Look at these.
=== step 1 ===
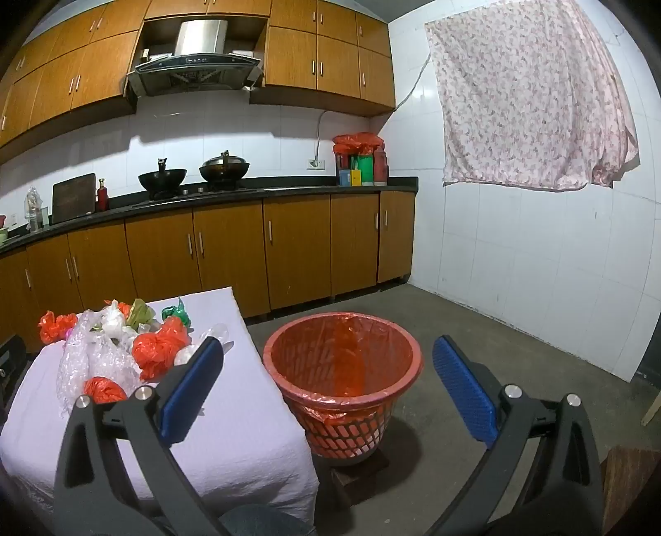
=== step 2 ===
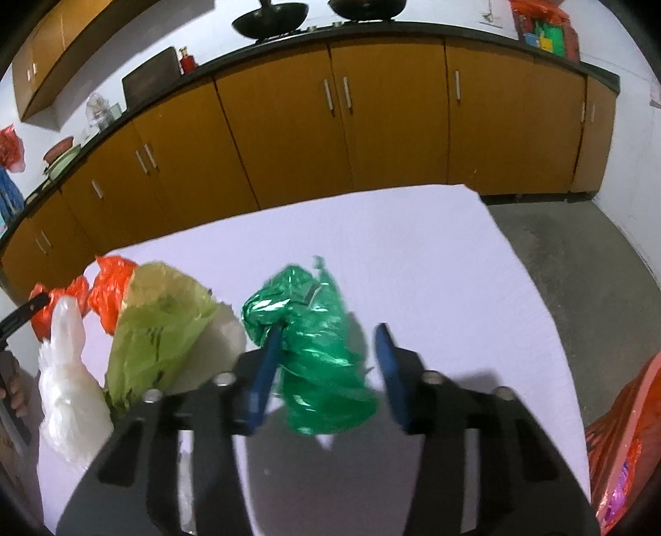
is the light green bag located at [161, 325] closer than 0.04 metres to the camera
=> no
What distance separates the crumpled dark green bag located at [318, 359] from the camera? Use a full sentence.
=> The distance between the camera and the crumpled dark green bag located at [318, 359] comes out to 0.11 metres.
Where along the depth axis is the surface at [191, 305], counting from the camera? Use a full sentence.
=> The estimated depth of the surface at [191, 305] from the camera is 0.13 metres.
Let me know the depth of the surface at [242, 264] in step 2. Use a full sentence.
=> The surface at [242, 264] in step 2 appears at a camera distance of 0.21 metres.
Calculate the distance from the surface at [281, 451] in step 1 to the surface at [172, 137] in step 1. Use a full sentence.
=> A string stretched from the surface at [281, 451] in step 1 to the surface at [172, 137] in step 1 would measure 1.92 metres.
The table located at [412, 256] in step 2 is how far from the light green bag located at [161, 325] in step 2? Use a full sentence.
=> Measured in 3D, the distance from the light green bag located at [161, 325] in step 2 to the table located at [412, 256] in step 2 is 0.16 metres.
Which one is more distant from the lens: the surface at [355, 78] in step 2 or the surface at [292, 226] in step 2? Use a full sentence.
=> Given the surface at [355, 78] in step 2 and the surface at [292, 226] in step 2, the farther one from the lens is the surface at [355, 78] in step 2.
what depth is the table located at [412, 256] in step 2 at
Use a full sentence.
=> From the lens, the table located at [412, 256] in step 2 is about 0.17 metres away.
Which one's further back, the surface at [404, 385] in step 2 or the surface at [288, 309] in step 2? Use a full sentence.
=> As for the surface at [404, 385] in step 2 and the surface at [288, 309] in step 2, the farther away is the surface at [288, 309] in step 2.
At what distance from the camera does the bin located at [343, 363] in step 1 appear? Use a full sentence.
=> The bin located at [343, 363] in step 1 sits 0.58 metres from the camera.
